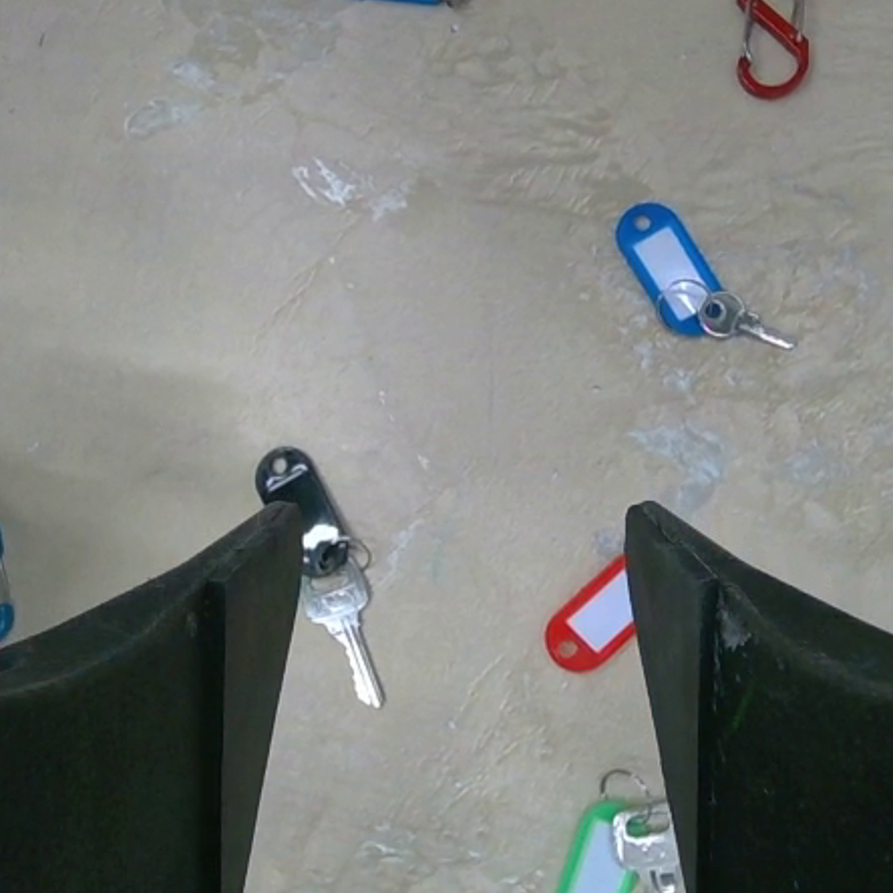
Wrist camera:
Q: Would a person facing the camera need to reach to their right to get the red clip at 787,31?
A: No
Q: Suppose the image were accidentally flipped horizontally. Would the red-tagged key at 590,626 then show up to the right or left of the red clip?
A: Right
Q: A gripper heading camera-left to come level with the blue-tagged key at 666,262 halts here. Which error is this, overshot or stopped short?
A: Overshot
